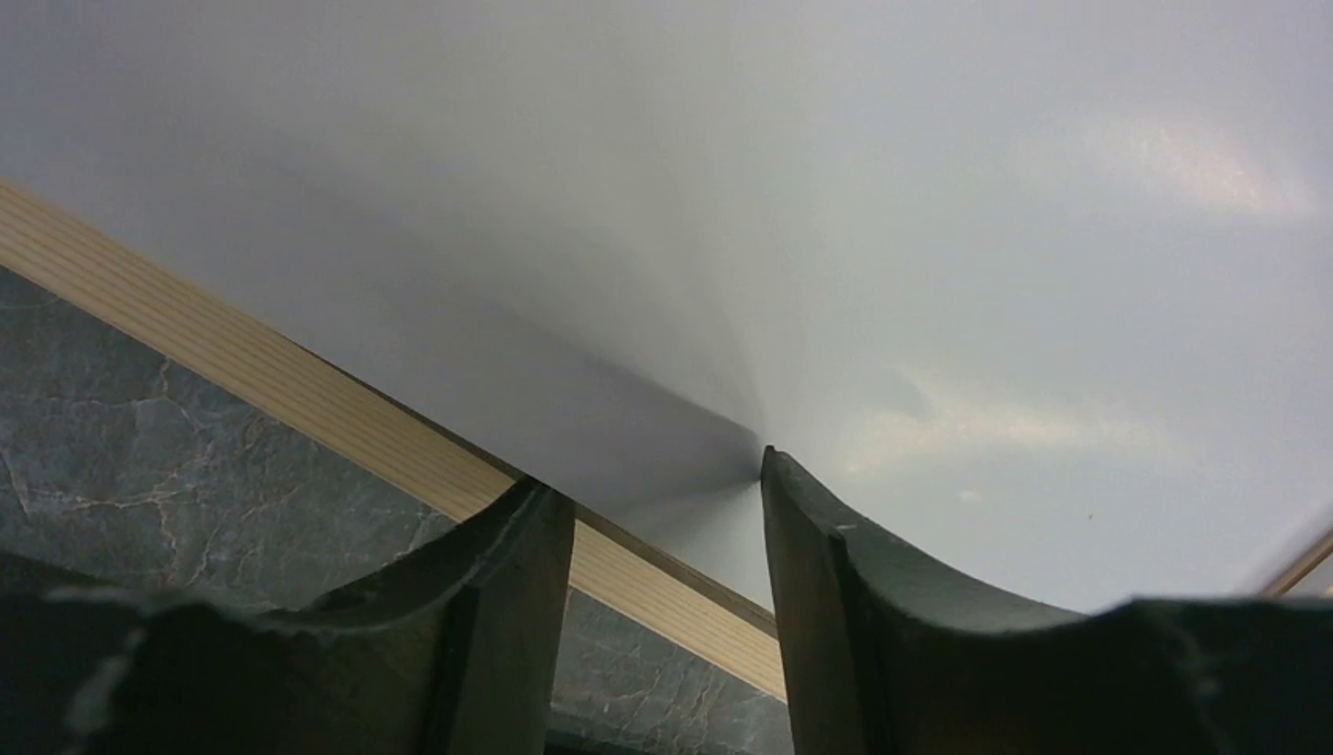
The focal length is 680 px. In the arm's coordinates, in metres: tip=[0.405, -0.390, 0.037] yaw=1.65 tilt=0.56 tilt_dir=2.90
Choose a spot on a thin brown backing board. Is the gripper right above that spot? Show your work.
Thin brown backing board: pixel (57, 252)
Going straight down, the gripper lands at: (655, 433)
Gap right in the picture ≈ -0.110 m
Gap up in the picture ≈ 0.048 m
Picture right, in the arm's axes = (cos(yaw), sin(yaw)) = (cos(1.65), sin(1.65)) = (-0.079, 0.997)
Picture up, in the arm's axes = (-sin(yaw), cos(yaw)) = (-0.997, -0.079)
Move = gap right × picture right + gap up × picture up = -0.110 × (-0.079, 0.997) + 0.048 × (-0.997, -0.079) = (-0.039, -0.113) m
Goal = tip + move = (0.405, -0.390) + (-0.039, -0.113) = (0.366, -0.503) m
Length of the move = √((-0.039)² + (-0.113)²) = 0.120 m
Lined up (within 0.02 m)? 0.120 ≥ 0.02, so no
